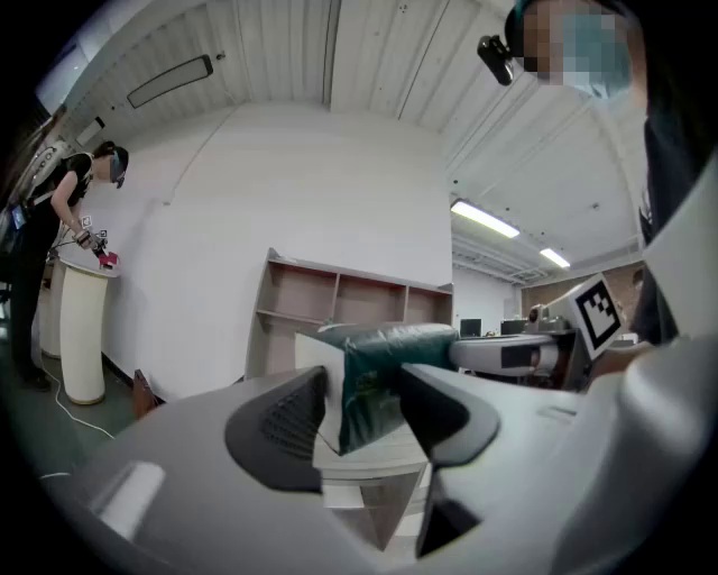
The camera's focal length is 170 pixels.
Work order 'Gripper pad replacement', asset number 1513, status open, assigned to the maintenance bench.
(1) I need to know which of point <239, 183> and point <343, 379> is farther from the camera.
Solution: point <239, 183>
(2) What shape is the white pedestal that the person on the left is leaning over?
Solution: The pedestal is roughly cylindrical, like a column.
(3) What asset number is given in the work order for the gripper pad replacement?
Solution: Asset number 1513
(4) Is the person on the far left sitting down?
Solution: No, the person on the far left is standing.
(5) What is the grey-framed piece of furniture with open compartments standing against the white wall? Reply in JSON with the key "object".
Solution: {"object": "shelf unit"}
